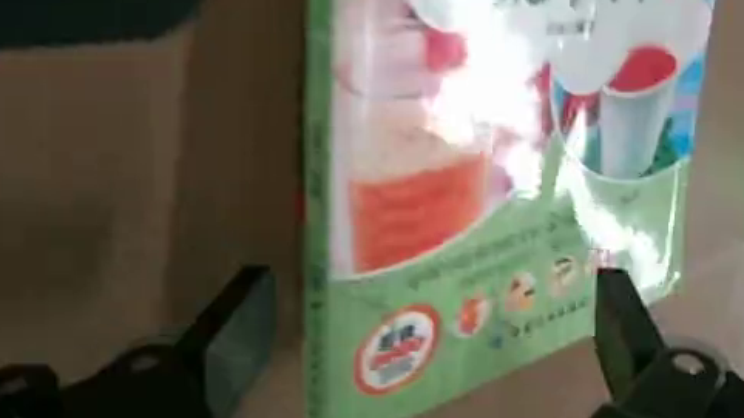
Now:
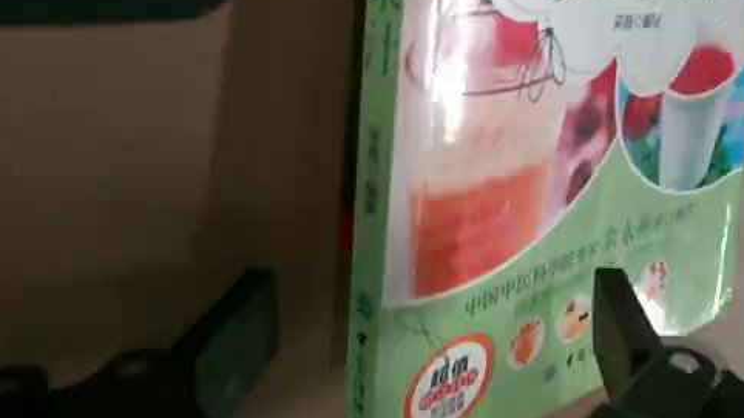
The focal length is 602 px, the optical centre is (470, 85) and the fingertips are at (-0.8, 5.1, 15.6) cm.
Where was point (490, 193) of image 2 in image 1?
[426, 182]
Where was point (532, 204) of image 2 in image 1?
[470, 191]
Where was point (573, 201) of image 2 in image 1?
[512, 189]
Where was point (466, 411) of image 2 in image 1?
[415, 372]
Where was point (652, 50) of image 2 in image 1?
[586, 53]
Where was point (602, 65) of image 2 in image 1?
[535, 68]
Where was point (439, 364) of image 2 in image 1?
[385, 331]
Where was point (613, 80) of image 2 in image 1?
[548, 82]
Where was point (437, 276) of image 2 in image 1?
[378, 254]
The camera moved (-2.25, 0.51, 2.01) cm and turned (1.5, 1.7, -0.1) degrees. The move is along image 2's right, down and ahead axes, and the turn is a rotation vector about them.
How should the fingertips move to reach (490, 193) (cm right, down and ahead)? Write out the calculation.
In image 1: (426, 182)
Lens distortion: small
Corrected for the turn = (426, 182) rotated by (-1.5, -1.7, 0.1) degrees = (408, 198)
Parallax in x = 408 − 490 = -82 px
Pixels from centre = 408 − 470 = -62 px
Depth = (focal length × move right − pixels from centre × move ahead) / parallax = (602 × (-2.25) − (-62) × 2.01) / (-82) = (-1354.5 − (-124.62)) / (-82) = -1229.88 / (-82) = 15.0 cm
Right of the camera = (x − centre x) × depth / focal length = (490 − 470) × 15.0 / 602 = 0.5 cm
Down from the camera = (y − centre y) × depth / focal length = (193 − 85) × 15.0 / 602 = 2.7 cm
From the fingertips = (right, down, depth) − fingertips = (0.5, 2.7, 15.0) − (-0.8, 5.1, 15.6) = (1.3, -2.4, -0.6) cm
Between the fingers? no
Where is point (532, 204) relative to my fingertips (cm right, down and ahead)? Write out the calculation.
In image 1: (470, 191)
Lens distortion: small
Corrected for the turn = (470, 191) rotated by (-1.5, -1.7, 0.1) degrees = (452, 207)
Parallax in x = 452 − 532 = -80 px
Pixels from centre = 452 − 470 = -18 px
Depth = (focal length × move right − pixels from centre × move ahead) / parallax = (602 × (-2.25) − (-18) × 2.01) / (-80) = (-1354.5 − (-36.18)) / (-80) = -1318.32 / (-80) = 16.5 cm
Right of the camera = (x − centre x) × depth / focal length = (532 − 470) × 16.5 / 602 = 1.7 cm
Down from the camera = (y − centre y) × depth / focal length = (204 − 85) × 16.5 / 602 = 3.3 cm
From the fingertips = (right, down, depth) − fingertips = (1.7, 3.3, 16.5) − (-0.8, 5.1, 15.6) = (2.5, -1.8, 0.9) cm
Between the fingers? maybe
